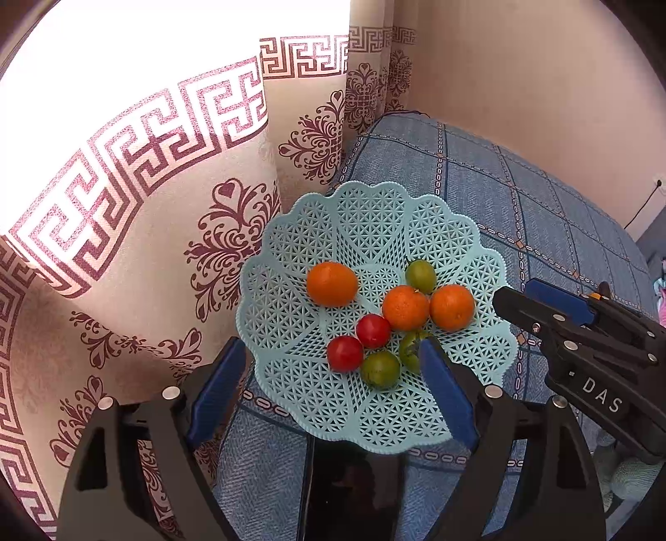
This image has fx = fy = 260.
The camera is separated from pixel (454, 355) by 18.7 centimetres.
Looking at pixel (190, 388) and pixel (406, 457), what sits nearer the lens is pixel (190, 388).
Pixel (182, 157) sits 11.0 centimetres from the camera.
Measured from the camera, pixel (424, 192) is 29.4 centimetres away.
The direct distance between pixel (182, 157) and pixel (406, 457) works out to 25.3 centimetres.
